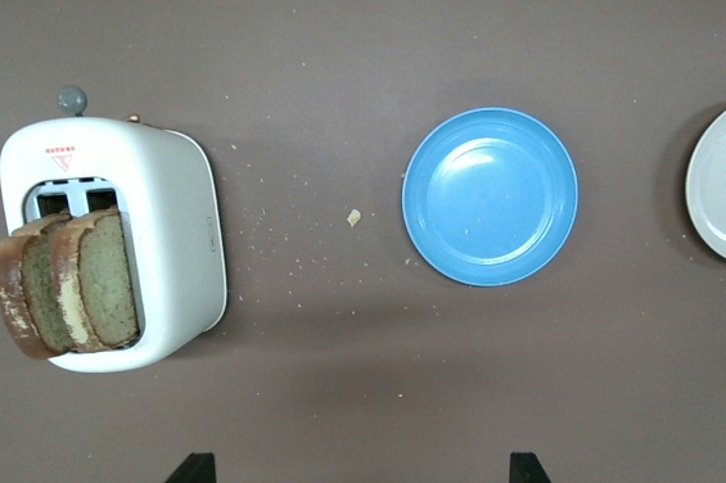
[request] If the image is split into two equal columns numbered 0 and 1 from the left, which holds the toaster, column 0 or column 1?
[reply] column 0
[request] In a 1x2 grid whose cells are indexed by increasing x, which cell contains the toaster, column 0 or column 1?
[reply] column 0
